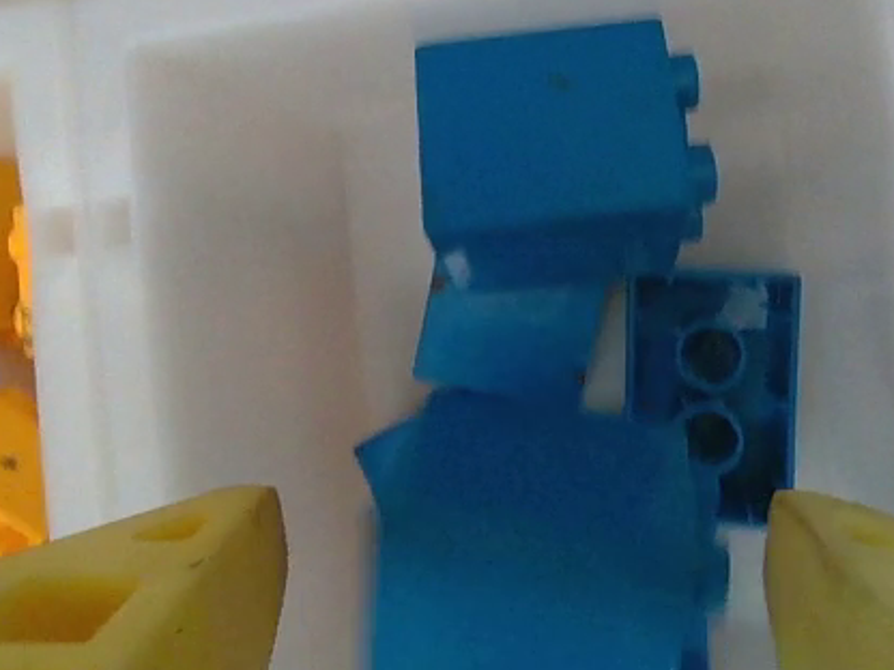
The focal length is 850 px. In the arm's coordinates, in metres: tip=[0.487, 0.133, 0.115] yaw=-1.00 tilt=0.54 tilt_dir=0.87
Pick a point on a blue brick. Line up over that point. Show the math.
Blue brick: at (553, 563)
Where the gripper would land: (571, 448)
Gap right in the picture ≈ 0.000 m
Gap up in the picture ≈ -0.011 m
Picture right, in the arm's axes = (cos(yaw), sin(yaw)) = (cos(-1.00), sin(-1.00)) = (0.540, -0.841)
Picture up, in the arm's axes = (-sin(yaw), cos(yaw)) = (0.841, 0.540)
Move = gap right · picture right + gap up · picture up = 0.000 · (0.540, -0.841) + (-0.011) · (0.841, 0.540) = (-0.009, -0.006) m
Goal = tip + move = (0.487, 0.133) + (-0.009, -0.006) = (0.478, 0.127) m
Length of the move = √((-0.009)² + (-0.006)²) = 0.011 m
Already lined up (within 0.02 m)? 0.011 < 0.02, so yes
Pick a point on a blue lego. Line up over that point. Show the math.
Blue lego: at (568, 177)
Where the gripper would land: (571, 448)
Gap right in the picture ≈ 0.001 m
Gap up in the picture ≈ 0.043 m
Picture right, in the arm's axes = (cos(yaw), sin(yaw)) = (cos(-1.00), sin(-1.00)) = (0.540, -0.841)
Picture up, in the arm's axes = (-sin(yaw), cos(yaw)) = (0.841, 0.540)
Move = gap right · picture right + gap up · picture up = 0.001 · (0.540, -0.841) + 0.043 · (0.841, 0.540) = (0.037, 0.022) m
Goal = tip + move = (0.487, 0.133) + (0.037, 0.022) = (0.524, 0.155) m
Length of the move = √(0.037² + 0.022²) = 0.043 m
Already lined up (within 0.02 m)? 0.043 ≥ 0.02, so no
